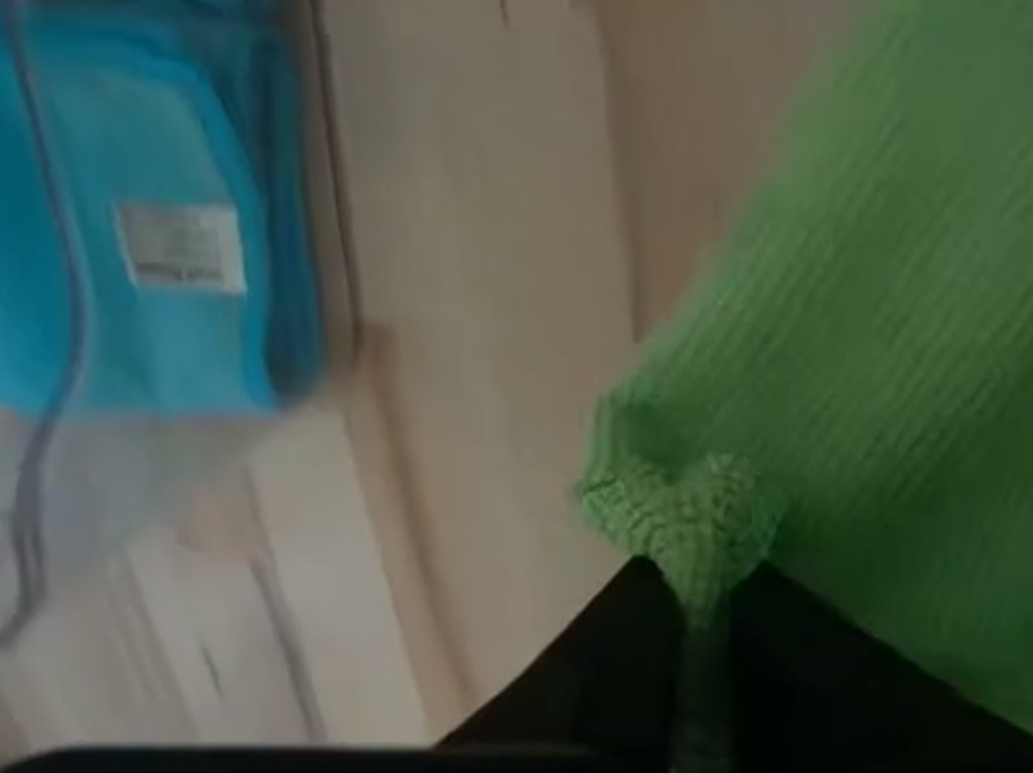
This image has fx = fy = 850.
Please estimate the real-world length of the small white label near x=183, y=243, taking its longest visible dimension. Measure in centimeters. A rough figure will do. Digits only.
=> 3
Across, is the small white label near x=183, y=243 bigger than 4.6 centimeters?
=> No.
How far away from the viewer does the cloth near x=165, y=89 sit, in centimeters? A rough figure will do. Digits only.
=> 18
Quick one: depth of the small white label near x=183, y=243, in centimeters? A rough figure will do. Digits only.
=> 20
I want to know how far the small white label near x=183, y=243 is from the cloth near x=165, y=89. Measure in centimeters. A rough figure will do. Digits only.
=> 4
